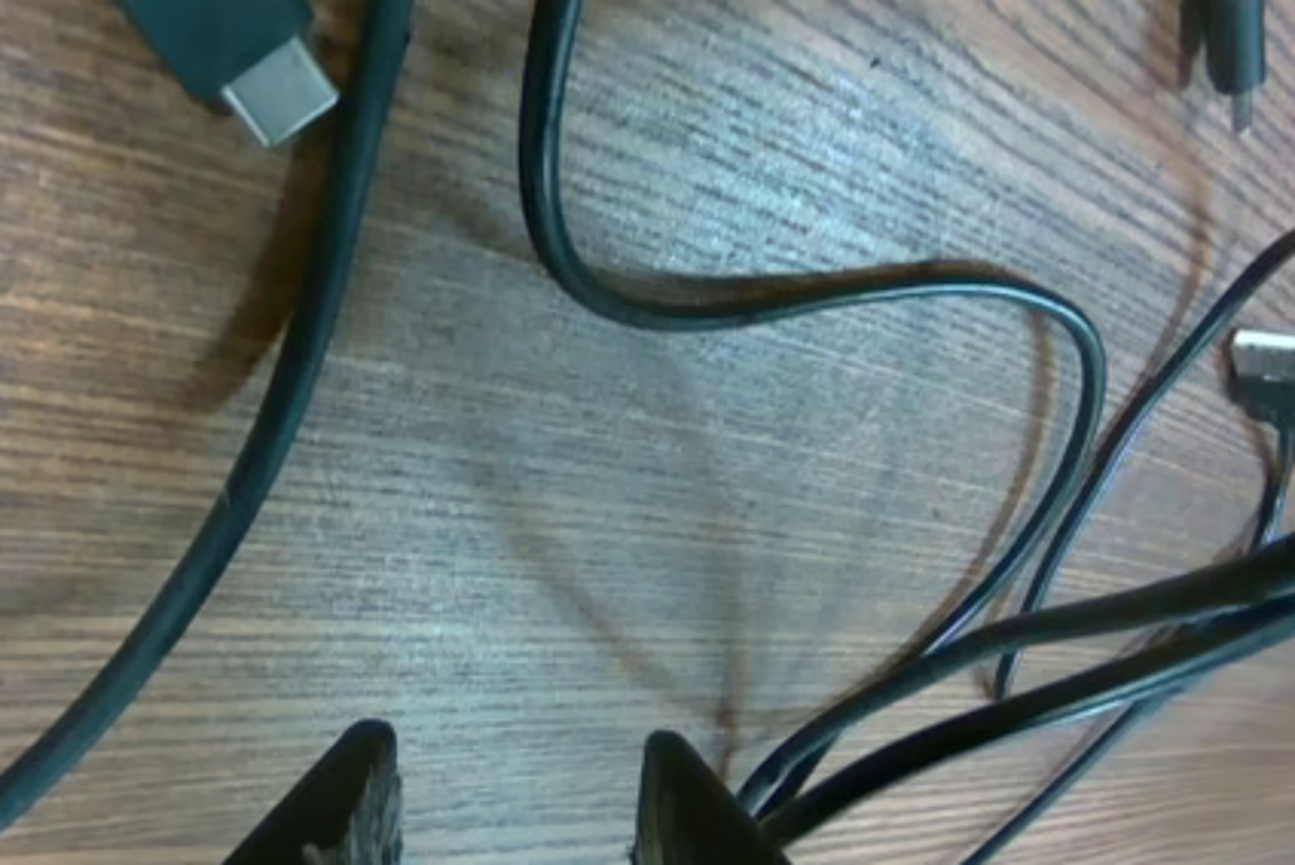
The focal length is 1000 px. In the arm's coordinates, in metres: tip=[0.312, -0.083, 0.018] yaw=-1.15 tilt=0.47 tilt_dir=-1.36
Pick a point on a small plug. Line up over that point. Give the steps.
Small plug: at (1278, 389)
Where the gripper would land: (399, 570)
Gap right in the picture ≈ 0.178 m
Gap up in the picture ≈ -0.015 m, ignoring height (the point only appears above the landing spot because of the viewpoint)
Picture right, in the arm's axes = (cos(yaw), sin(yaw)) = (cos(-1.15), sin(-1.15)) = (0.408, -0.913)
Picture up, in the arm's axes = (-sin(yaw), cos(yaw)) = (0.913, 0.408)
Move = gap right × picture right + gap up × picture up = 0.178 × (0.408, -0.913) + (-0.015) × (0.913, 0.408) = (0.059, -0.169) m
Target = tip + move = (0.312, -0.083) + (0.059, -0.169) = (0.371, -0.252) m
Length of the move = √(0.059² + (-0.169)²) = 0.179 m
Lined up before the move (within 0.02 m)? 0.179 ≥ 0.02, so no
